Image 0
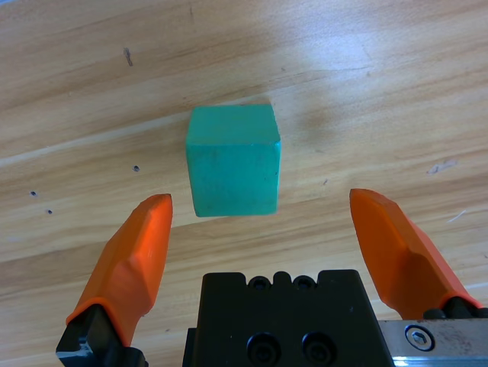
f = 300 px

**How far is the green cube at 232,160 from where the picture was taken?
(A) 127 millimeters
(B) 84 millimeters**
A

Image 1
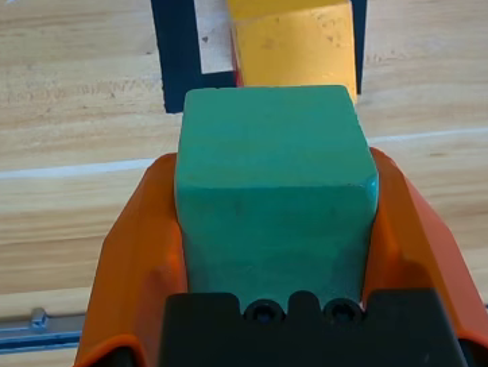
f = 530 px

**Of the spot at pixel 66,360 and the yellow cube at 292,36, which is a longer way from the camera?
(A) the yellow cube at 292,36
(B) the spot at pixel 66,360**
B

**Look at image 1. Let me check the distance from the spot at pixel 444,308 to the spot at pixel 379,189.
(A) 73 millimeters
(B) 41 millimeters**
B

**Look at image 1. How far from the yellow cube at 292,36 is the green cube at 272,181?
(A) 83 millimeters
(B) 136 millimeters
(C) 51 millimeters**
A

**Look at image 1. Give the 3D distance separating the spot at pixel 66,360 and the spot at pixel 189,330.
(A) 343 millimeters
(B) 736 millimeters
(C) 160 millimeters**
A

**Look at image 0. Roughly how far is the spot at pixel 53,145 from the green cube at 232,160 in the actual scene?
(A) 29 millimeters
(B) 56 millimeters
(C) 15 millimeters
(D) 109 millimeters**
D

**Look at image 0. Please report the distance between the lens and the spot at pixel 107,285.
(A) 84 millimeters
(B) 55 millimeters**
A

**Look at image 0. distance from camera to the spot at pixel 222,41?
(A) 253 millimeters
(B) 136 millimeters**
B

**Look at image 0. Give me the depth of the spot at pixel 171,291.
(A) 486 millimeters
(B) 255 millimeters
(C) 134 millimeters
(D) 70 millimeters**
B

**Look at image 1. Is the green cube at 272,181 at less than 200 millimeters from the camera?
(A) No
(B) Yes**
B

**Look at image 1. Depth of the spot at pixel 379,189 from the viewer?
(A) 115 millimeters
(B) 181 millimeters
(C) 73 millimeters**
A

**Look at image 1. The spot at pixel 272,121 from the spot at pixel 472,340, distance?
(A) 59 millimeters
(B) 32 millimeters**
A

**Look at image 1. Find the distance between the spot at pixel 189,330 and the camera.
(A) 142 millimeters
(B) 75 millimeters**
B

